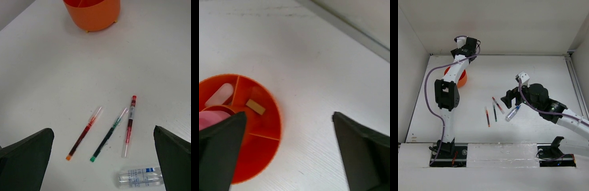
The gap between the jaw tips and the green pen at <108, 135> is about 24 cm.
